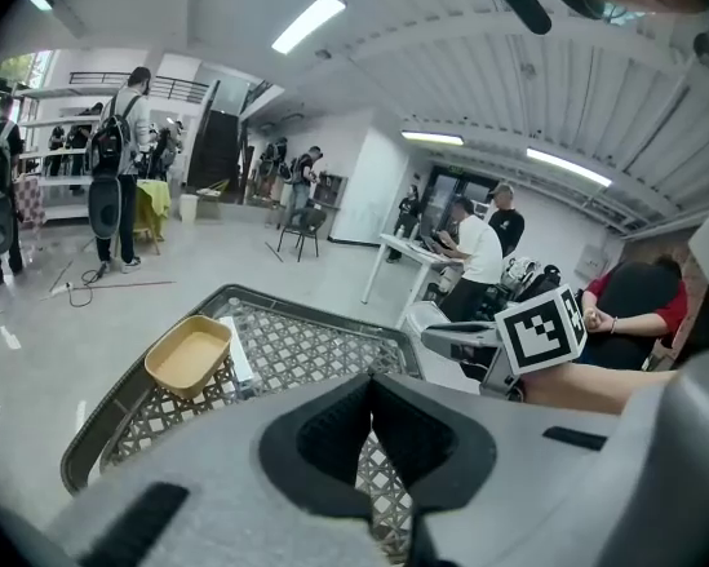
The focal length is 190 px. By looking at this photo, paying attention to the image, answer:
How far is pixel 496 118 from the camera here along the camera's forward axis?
1829 millimetres

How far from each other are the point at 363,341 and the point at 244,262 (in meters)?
2.002

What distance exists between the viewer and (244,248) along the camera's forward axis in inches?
93.25

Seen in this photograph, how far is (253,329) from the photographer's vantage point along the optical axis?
1.515 ft

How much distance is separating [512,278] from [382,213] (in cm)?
300.6

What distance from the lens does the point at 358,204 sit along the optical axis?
148.98 inches

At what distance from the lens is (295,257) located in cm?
261.5

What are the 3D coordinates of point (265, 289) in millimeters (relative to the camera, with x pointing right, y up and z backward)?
(-830, -62, -1741)

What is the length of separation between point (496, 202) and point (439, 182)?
331.0cm

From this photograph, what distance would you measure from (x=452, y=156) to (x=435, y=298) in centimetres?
360.0

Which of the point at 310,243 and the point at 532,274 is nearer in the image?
the point at 532,274

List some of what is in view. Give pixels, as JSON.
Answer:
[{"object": "yellow tray", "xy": [187, 353]}, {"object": "seated person", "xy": [652, 311]}]

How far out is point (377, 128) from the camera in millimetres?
3076

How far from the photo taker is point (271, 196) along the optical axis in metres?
4.691

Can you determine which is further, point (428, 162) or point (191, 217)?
point (428, 162)

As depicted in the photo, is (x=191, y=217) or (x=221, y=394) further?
(x=191, y=217)

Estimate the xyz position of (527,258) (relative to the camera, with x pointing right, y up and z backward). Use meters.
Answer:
(2.569, 0.355, -2.268)

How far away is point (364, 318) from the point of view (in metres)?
1.846
